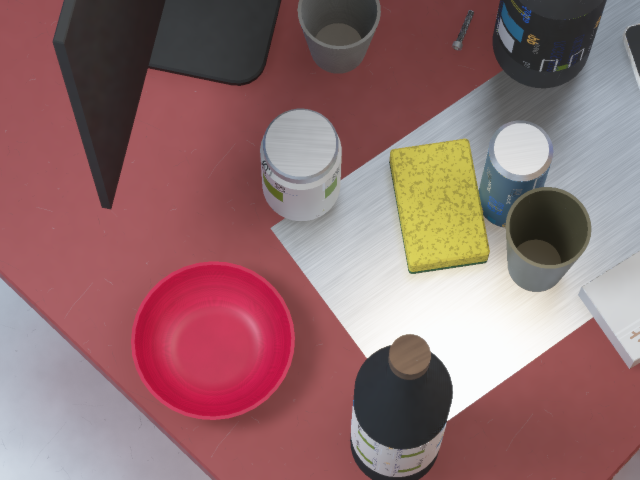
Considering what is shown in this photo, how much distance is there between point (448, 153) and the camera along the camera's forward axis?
1888 millimetres

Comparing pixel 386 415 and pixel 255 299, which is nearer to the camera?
pixel 386 415

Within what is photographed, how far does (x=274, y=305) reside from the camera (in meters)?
1.85

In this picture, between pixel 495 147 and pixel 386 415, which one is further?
pixel 495 147

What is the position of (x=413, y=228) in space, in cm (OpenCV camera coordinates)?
(8.0, -1.0, 186.8)

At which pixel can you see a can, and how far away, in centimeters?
(513,167), 177.2 centimeters

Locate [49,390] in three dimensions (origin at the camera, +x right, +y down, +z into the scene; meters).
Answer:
(-0.311, 0.173, 2.499)

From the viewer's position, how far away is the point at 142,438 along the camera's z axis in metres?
2.48

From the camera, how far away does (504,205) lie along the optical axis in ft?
6.03

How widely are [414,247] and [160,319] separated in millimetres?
226

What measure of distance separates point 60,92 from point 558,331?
1.603 feet

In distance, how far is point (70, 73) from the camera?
1481 mm

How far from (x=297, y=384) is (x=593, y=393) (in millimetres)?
253

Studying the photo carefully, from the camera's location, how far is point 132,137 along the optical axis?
75.65 inches

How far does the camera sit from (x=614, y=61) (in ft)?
6.38

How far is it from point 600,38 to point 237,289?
0.40m

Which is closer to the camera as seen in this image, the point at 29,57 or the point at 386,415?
the point at 386,415

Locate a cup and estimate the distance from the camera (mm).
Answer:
[545,237], 1882 mm

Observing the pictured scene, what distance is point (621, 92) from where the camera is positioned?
1.94 meters
